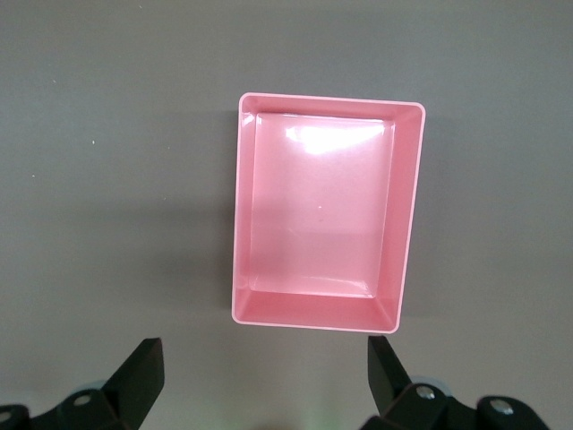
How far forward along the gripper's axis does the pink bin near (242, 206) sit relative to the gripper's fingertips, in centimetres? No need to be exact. Around 34 centimetres forward.
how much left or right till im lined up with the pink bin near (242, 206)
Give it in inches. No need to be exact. It comes to 2 inches to the left.
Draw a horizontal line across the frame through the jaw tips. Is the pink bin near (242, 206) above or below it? The pink bin near (242, 206) appears above the jaw tips in the frame.
